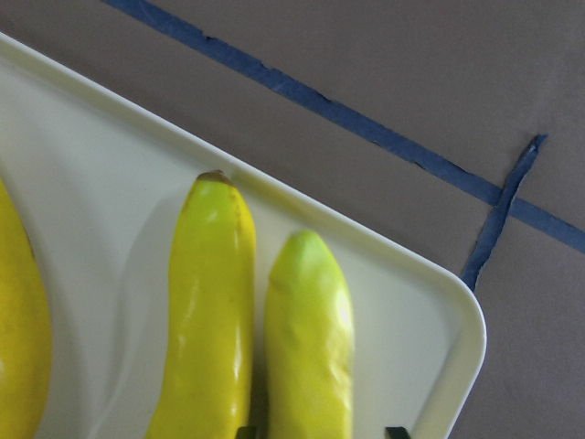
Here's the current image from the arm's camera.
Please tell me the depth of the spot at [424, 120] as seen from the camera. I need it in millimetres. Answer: about 208 millimetres
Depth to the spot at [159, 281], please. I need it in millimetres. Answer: about 196 millimetres
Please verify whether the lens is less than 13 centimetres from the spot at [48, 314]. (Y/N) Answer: N
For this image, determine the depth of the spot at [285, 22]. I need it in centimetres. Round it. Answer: about 20 centimetres
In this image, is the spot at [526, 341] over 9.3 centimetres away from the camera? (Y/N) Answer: Y
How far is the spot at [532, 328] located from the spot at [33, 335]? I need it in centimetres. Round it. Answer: about 23 centimetres
